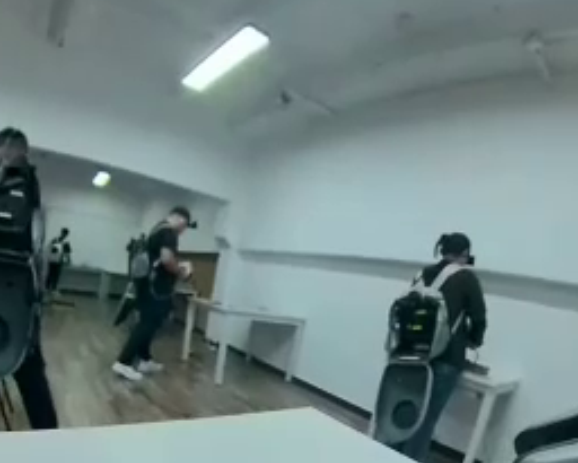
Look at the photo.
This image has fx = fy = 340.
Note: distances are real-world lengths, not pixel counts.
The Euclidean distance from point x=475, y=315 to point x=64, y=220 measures 5.96 m.
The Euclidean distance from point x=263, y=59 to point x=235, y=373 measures 3.24 m.
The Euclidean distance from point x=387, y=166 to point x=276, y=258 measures 1.73 m.
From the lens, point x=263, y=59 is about 3.61 m away.
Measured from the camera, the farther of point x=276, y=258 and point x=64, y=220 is point x=64, y=220.
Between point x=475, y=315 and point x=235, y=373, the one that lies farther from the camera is point x=235, y=373.
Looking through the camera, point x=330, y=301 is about 3.40 m away.
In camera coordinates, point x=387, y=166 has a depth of 3.24 m.
